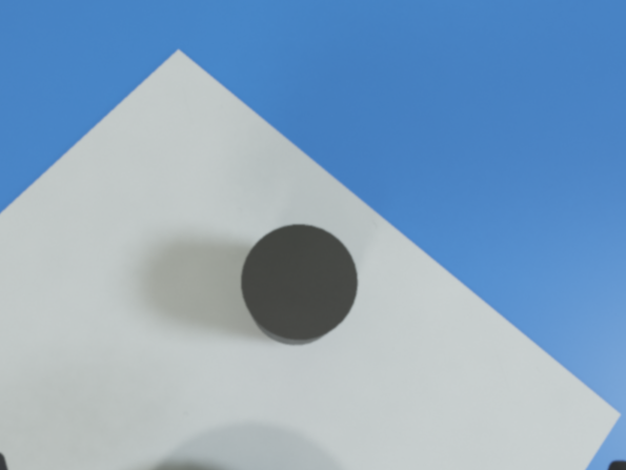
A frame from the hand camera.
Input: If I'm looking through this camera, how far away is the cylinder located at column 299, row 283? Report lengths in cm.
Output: 17.3 centimeters.
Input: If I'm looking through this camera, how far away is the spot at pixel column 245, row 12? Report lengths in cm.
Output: 24.6 centimeters.
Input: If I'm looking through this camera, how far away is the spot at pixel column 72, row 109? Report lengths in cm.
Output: 22.9 centimeters.
